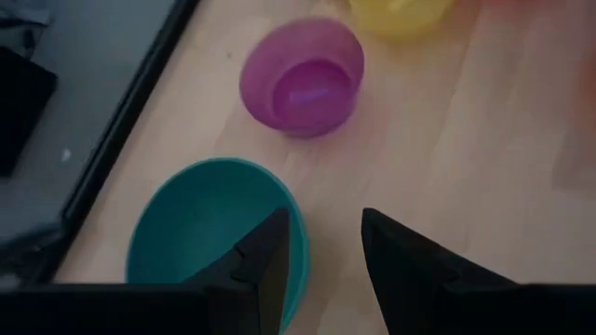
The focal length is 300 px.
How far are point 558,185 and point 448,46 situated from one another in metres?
0.156

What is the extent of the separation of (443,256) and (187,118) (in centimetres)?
34.5

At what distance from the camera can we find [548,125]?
246mm

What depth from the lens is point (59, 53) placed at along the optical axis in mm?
1736

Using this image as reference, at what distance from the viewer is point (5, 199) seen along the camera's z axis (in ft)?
4.941

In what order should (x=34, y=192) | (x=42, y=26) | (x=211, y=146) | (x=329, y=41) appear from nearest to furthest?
(x=329, y=41), (x=211, y=146), (x=34, y=192), (x=42, y=26)

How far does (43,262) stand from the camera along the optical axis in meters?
0.336

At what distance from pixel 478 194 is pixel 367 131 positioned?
109 millimetres

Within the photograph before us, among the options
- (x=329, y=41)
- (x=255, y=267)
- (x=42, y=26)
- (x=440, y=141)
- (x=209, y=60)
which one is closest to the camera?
(x=255, y=267)

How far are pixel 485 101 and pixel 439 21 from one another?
0.325ft

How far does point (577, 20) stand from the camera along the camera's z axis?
0.863 ft

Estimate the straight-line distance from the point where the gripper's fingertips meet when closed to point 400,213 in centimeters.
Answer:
17.0

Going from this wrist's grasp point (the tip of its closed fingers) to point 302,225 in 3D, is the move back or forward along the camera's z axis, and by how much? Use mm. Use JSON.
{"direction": "forward", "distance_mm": 99}

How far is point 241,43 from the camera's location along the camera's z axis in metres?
0.369

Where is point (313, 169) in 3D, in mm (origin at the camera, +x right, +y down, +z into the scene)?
(13, -1, 295)

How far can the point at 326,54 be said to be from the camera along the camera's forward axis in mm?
318

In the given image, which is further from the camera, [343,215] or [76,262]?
[76,262]

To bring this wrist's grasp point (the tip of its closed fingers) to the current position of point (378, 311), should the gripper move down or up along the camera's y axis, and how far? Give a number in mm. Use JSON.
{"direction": "down", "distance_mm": 95}

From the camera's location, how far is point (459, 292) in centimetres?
5.4

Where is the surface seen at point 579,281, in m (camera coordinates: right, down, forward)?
(0.198, 0.079, 0.212)

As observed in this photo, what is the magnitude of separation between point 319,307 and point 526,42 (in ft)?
0.986

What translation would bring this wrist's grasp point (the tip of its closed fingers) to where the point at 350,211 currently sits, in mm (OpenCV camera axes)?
(35, 18, 163)

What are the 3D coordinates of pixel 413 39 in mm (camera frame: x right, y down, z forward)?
(115, -133, 305)

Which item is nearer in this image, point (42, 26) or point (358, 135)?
point (358, 135)

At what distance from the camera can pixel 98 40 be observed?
1.669m

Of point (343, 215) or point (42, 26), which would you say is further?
point (42, 26)

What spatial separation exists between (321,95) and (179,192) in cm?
16.8
